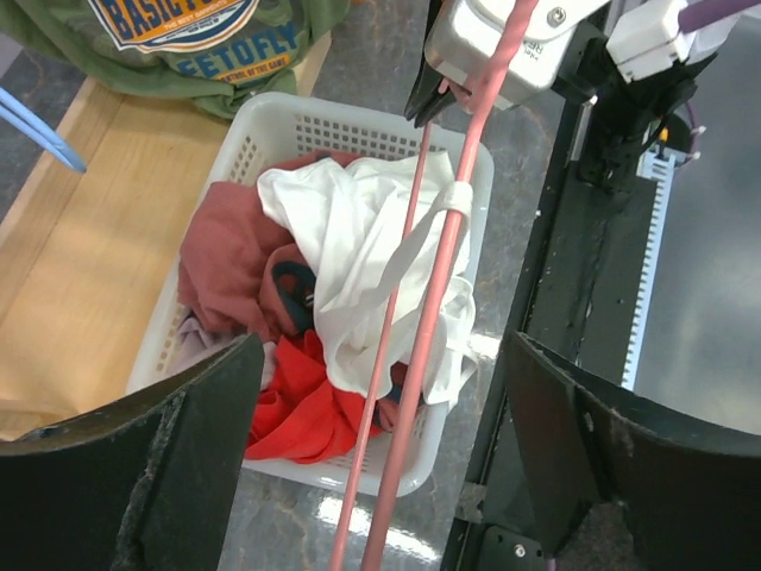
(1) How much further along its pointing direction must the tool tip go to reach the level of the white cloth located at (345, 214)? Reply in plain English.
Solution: The approach-axis offset between the TCP and the white cloth located at (345, 214) is 8.9 inches.
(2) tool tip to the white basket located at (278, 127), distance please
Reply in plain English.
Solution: Distance from the claw tips to the white basket is estimated at 16.2 inches.
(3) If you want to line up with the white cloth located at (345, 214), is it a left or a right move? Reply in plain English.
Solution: In the photo, the white cloth located at (345, 214) is found to the left of the gripper.
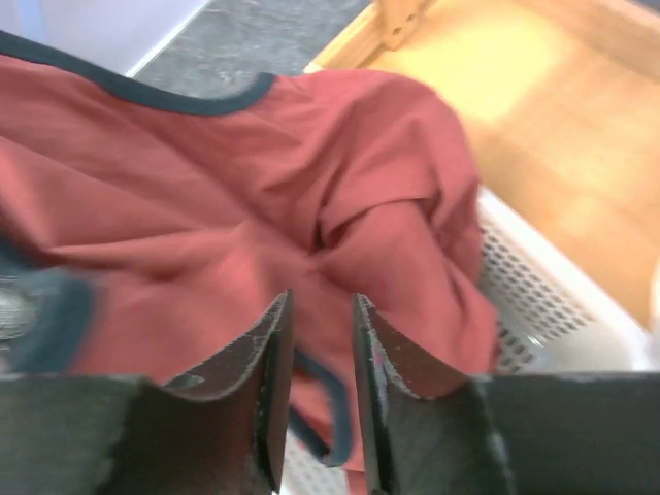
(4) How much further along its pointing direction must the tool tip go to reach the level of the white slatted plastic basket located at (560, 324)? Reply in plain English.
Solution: The approach-axis offset between the TCP and the white slatted plastic basket is 2.9 inches.
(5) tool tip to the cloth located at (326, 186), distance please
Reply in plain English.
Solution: Distance from the claw tips to the cloth located at (326, 186) is estimated at 6.2 inches.
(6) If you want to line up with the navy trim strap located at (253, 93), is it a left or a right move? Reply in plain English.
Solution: In the photo, the navy trim strap located at (253, 93) is found to the left of the gripper.
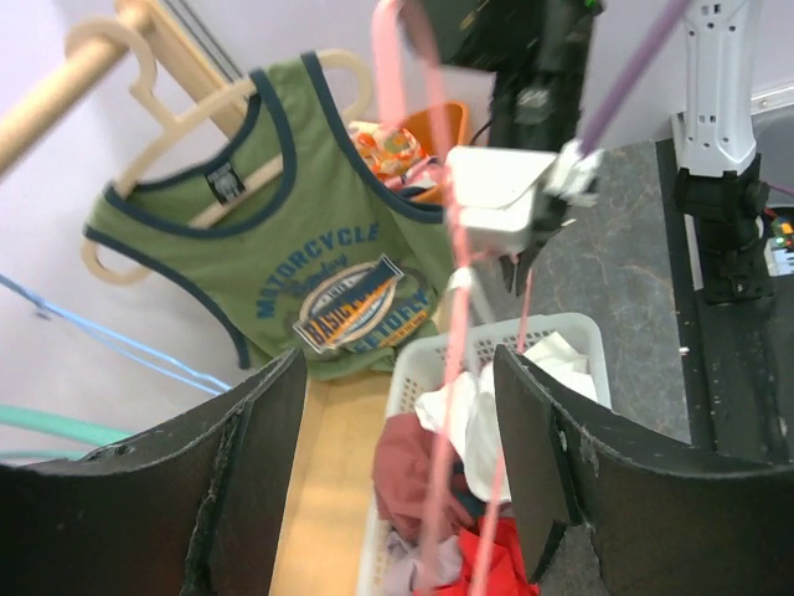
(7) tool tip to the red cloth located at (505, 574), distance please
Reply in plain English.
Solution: Distance from the claw tips to the red cloth located at (505, 574) is estimated at 14.6 inches.
